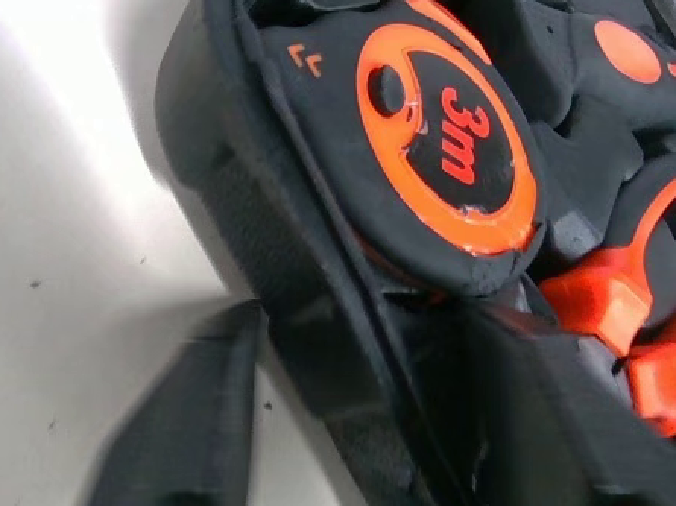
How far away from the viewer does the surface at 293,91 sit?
9.2 centimeters.
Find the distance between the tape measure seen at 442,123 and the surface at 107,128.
5.7 centimeters.
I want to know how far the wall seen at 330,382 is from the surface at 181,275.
3.0 centimeters.
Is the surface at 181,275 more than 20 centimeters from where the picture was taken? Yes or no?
No.
